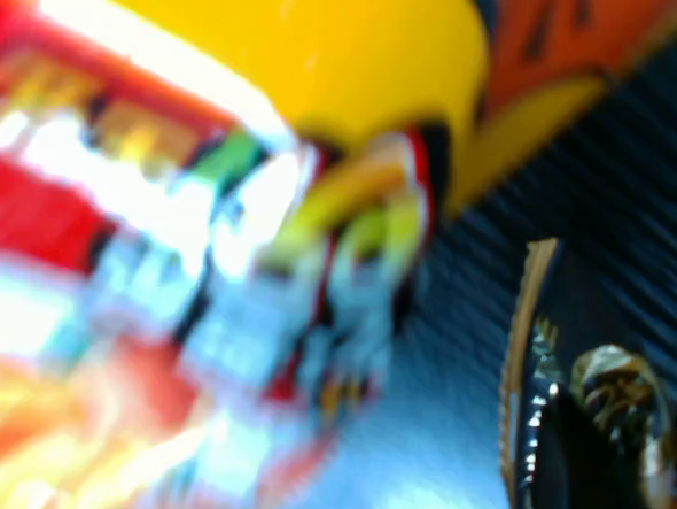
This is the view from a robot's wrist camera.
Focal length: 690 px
**Question:** Under 200 mm from the camera, the point at <557, 417>? True or false?
**Answer:** True.

**Question:** Does the point at <451, 501> or the point at <621, 261> sit farther from the camera?
**Answer:** The point at <451, 501> is deeper.

**Question:** What depth would a depth sensor at the camera report for the point at <624, 452>? No need to be exact.
**Answer:** It's about 106 mm away.

**Question:** Give the depth of the point at <612, 278> relative to the camera. No need to be exact.
**Answer:** About 157 mm.

**Question:** Measure the straight-line distance from the point at <557, 417> to the point at <661, 330>. No need to be exact.
**Answer:** Straight line: 66 mm.

**Question:** So how far away from us is the point at <661, 330> in this picture? No need to be exact.
**Answer:** Looks like 160 mm.

